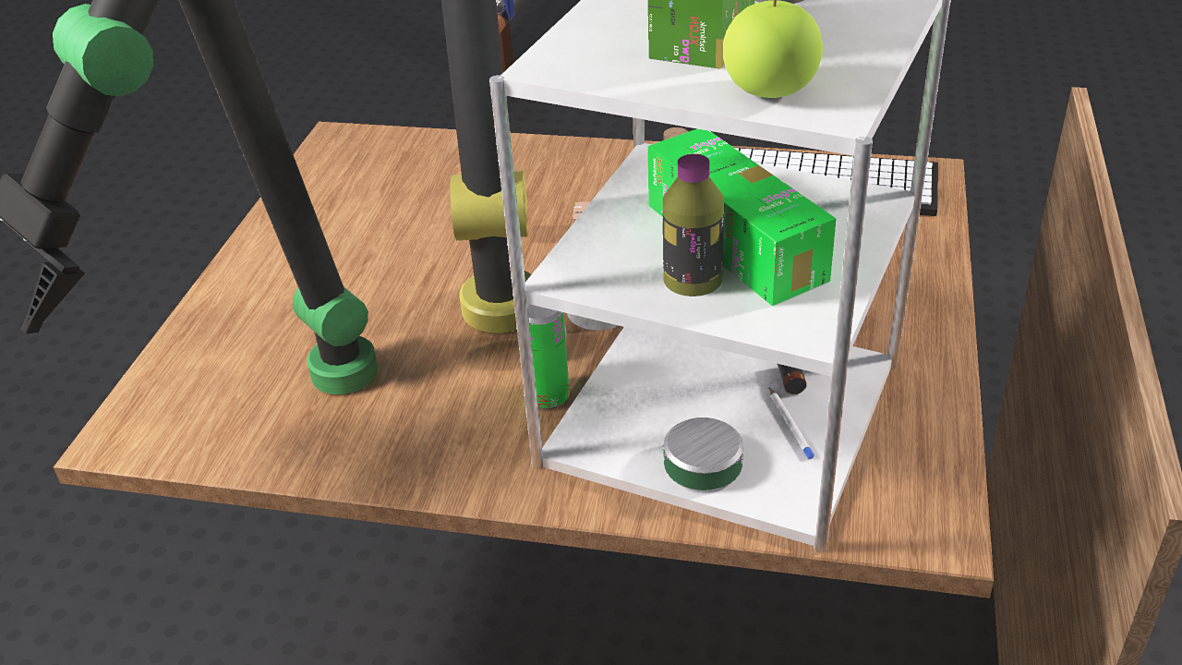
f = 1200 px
> Given the spot at 134,275 and the pen near 791,425, return the one closer to the camera.
The pen near 791,425.
> Is the can near 703,453 in excess of 0.94 meters from the lens? Reply YES or NO.
YES.
> Depth of the spot at 627,370 from the viewer? Give it in m.
1.44 meters.
> Can you tell me which is farther away, the battery near 792,379 or the spot at 971,626?
The spot at 971,626.
> Camera-to-spot at 977,156 range? Give it in m.
3.08 meters.
> how far between the can near 703,453 and the pen near 791,425
Give it in m.
0.13 meters.
> What distance separates the spot at 653,362 from the camera? Give it in m.
1.45 meters.
> What's the camera's distance to the spot at 322,366? Give it in m.
1.44 meters.
